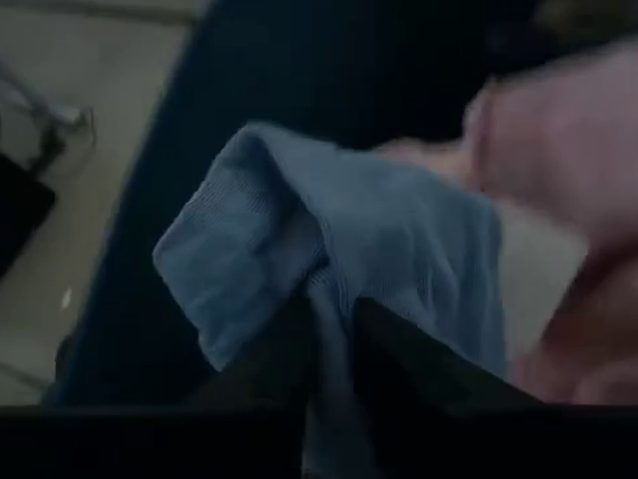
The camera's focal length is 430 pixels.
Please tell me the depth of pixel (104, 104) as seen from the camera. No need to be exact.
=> 82 inches
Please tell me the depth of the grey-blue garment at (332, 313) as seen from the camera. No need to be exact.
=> 4 inches
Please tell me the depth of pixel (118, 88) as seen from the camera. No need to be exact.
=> 83 inches
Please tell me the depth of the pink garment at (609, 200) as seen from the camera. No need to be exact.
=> 6 inches
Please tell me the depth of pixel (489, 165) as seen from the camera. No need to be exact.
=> 7 inches
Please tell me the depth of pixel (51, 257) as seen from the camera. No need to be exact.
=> 66 inches
